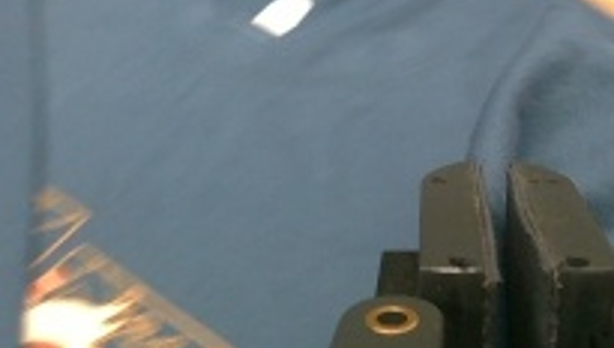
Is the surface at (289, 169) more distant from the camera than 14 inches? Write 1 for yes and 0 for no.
0

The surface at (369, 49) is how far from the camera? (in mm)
Close to 274 millimeters.

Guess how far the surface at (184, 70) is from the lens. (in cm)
Roughly 29.0 centimeters.

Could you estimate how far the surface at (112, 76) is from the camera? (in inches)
Close to 11.7 inches.

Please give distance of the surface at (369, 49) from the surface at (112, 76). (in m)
0.111 meters or so.

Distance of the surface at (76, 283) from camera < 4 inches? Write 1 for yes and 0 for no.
0

